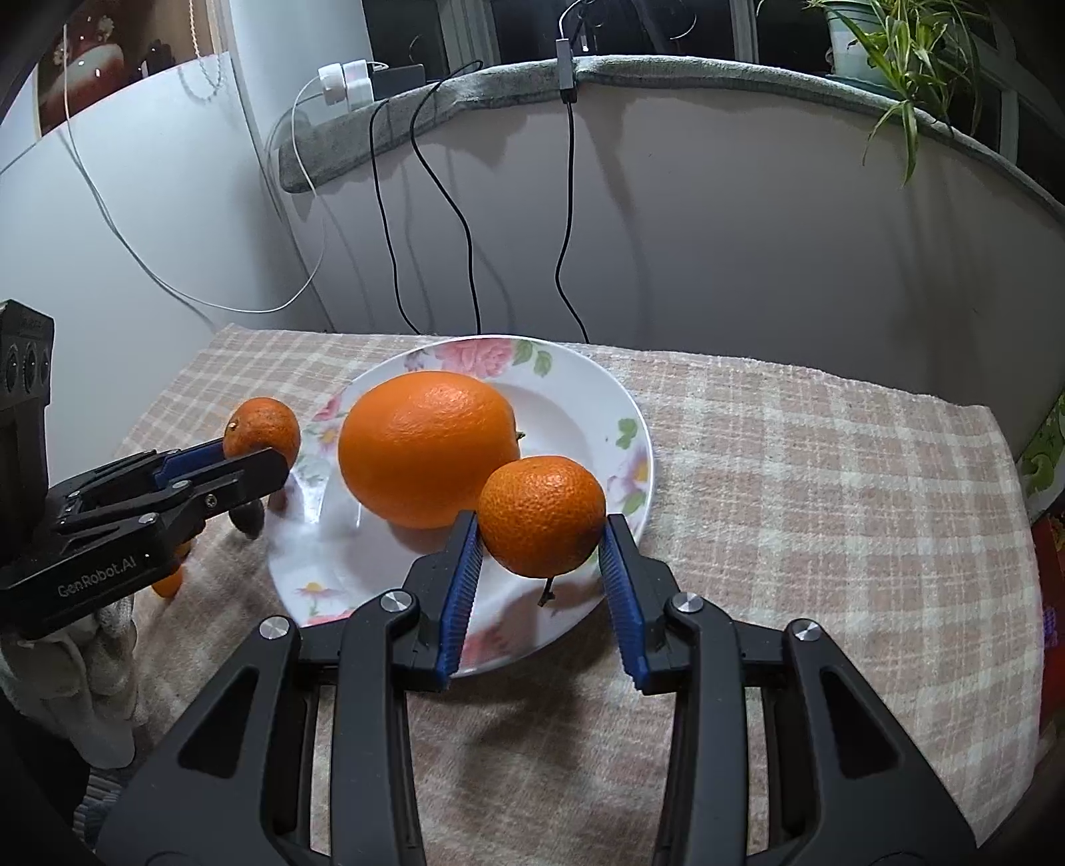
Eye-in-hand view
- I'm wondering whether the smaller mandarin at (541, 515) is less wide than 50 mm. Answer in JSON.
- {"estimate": true}
